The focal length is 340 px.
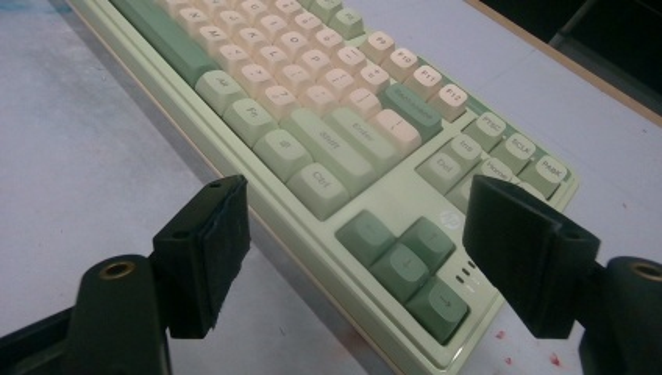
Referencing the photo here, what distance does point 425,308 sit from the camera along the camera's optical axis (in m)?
0.123

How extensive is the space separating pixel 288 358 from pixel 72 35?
216 mm

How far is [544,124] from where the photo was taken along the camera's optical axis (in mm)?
281

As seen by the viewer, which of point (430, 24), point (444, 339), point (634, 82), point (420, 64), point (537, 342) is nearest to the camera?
point (444, 339)

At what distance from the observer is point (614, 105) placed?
0.339 m

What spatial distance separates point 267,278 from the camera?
5.59 inches

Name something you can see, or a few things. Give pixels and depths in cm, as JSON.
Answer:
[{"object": "arrow keys", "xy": [405, 258], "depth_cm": 13.1}]

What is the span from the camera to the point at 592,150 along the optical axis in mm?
277

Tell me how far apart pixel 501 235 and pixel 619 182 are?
25.3cm

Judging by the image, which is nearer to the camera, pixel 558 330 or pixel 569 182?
pixel 558 330

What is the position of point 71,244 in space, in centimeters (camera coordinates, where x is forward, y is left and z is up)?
(13.0, 10.0, -2.2)

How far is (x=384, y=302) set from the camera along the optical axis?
12.6 centimetres

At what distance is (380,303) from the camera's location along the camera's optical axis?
125 millimetres

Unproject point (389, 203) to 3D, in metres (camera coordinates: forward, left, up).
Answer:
(0.153, -0.027, -0.007)

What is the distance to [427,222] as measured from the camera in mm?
147

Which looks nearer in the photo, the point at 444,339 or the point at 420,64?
the point at 444,339

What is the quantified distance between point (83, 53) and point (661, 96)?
5.794 feet

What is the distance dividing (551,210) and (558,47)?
1679 millimetres
